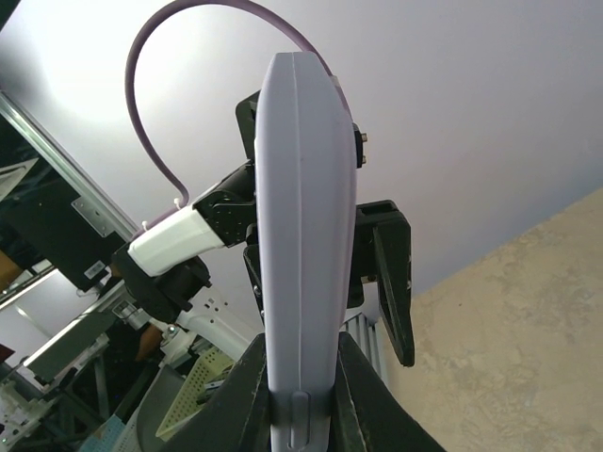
Report the depth value at the point at x=284, y=432. Answer in centimetres. Format: JSON
Answer:
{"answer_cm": 7.3}
Say whether the point at x=481, y=314 is located less than 30 cm from the camera that shot this. Format: JSON
Answer:
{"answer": false}
The point at x=114, y=395 and the point at x=23, y=40: which of them is farther from the lens? Format: JSON
Answer:
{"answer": "point at x=114, y=395"}
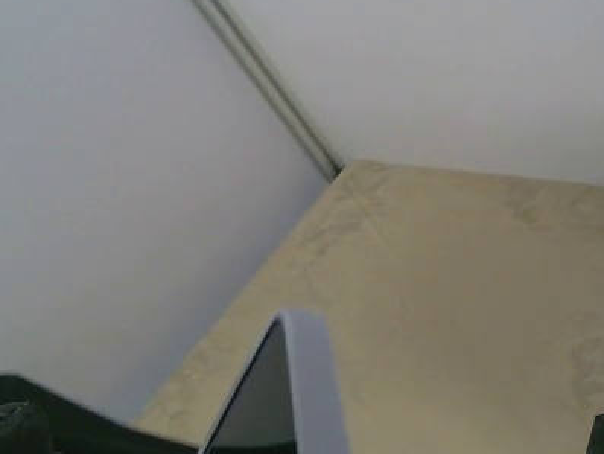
Report the depth value at the point at x=521, y=203. Answer in centimetres. Format: JSON
Answer:
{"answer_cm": 61.5}
Say whether the point at x=230, y=242 is located less than 200 cm from the camera that shot this. Format: JSON
Answer:
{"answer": true}
The point at x=475, y=377 and the point at x=189, y=392: which of them is farther from the lens? Format: JSON
Answer:
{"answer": "point at x=189, y=392"}
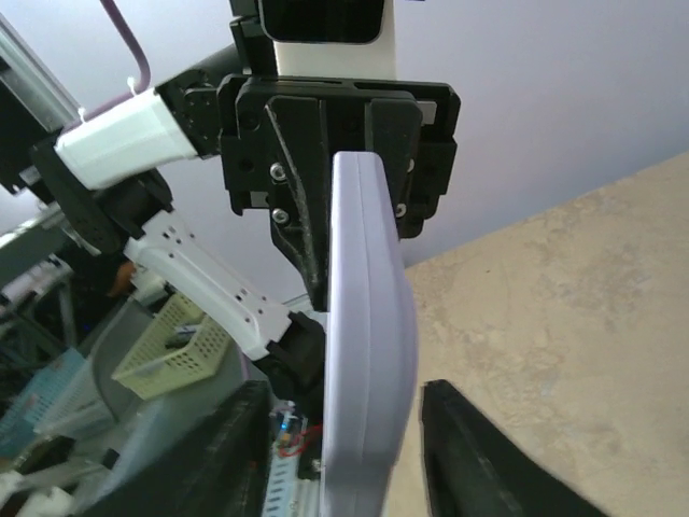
Report the depth value at the point at x=24, y=489. Answer in centimetres. Format: JSON
Answer:
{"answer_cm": 81.0}
Say whether the point at x=20, y=371 is located less than 700 cm from the camera that shot this. Format: JSON
Answer:
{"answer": true}
The point at x=417, y=447 and the point at x=194, y=111: which of them is farther from the lens? Format: JSON
Answer:
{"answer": "point at x=417, y=447"}
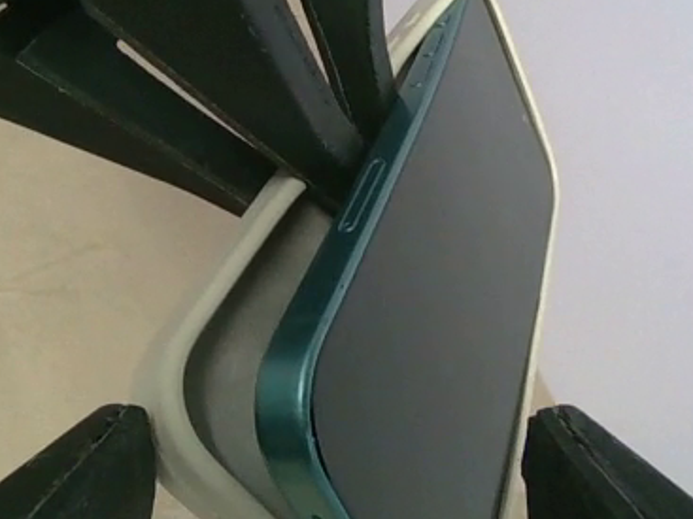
Report the depth value at the point at x=535, y=331. Answer in centimetres. Format: JSON
Answer:
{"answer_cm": 17.6}
Say whether the point at x=31, y=385 is located less than 50 cm from the camera that shot this. Format: JSON
Answer:
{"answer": true}
The point at x=663, y=370 and the point at x=263, y=38: which of them is farther from the lens? Format: JSON
Answer:
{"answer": "point at x=663, y=370"}
